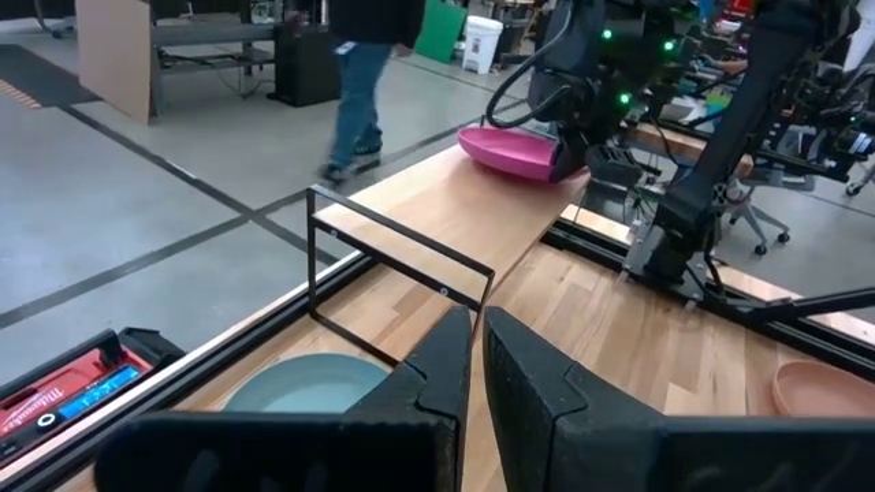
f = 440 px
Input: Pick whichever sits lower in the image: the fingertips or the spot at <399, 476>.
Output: the spot at <399, 476>
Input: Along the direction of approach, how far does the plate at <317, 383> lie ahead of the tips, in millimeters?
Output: 283
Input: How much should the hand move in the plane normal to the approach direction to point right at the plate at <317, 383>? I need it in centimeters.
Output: left: 13.7; down: 22.8
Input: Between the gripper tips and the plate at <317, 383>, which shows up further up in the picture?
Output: the gripper tips
